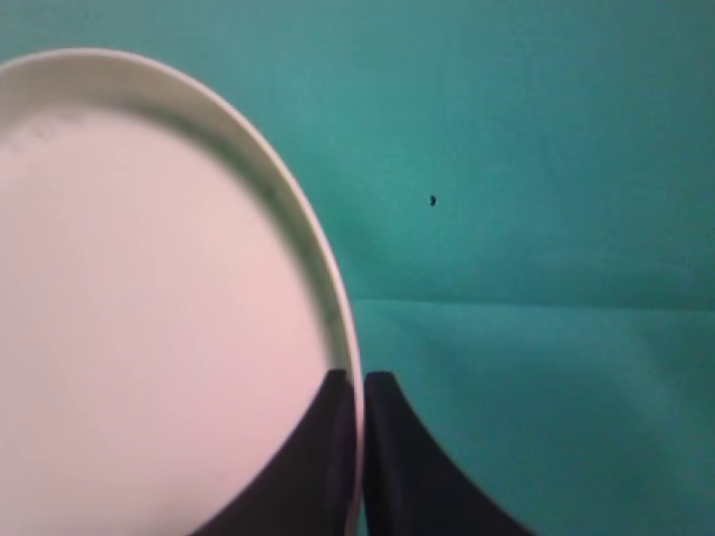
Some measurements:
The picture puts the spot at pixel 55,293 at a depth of 13.5 centimetres.
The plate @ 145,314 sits 13.3 centimetres from the camera.
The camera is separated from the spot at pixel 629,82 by 26.6 centimetres.
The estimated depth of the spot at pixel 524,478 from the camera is 26.3 centimetres.
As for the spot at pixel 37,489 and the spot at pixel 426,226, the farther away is the spot at pixel 426,226.
